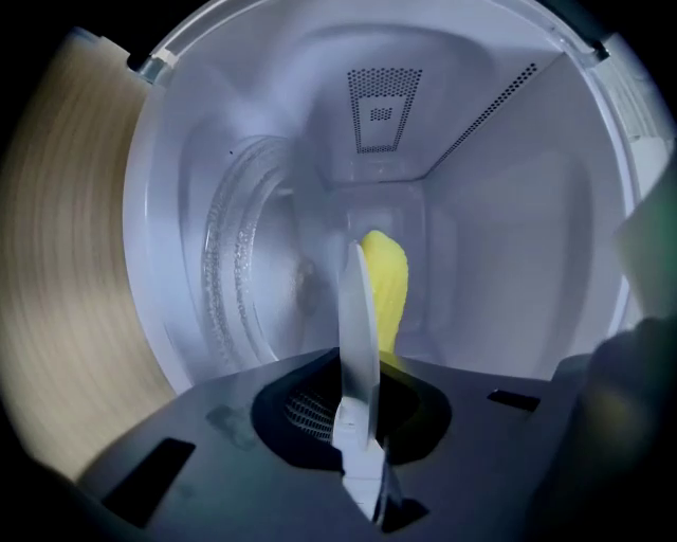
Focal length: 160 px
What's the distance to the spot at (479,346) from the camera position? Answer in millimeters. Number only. 146
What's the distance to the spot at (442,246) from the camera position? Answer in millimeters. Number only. 223
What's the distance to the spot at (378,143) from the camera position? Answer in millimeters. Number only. 159
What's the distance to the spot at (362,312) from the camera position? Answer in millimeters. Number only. 82
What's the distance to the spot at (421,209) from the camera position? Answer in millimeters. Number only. 255
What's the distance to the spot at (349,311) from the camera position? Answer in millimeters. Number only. 90
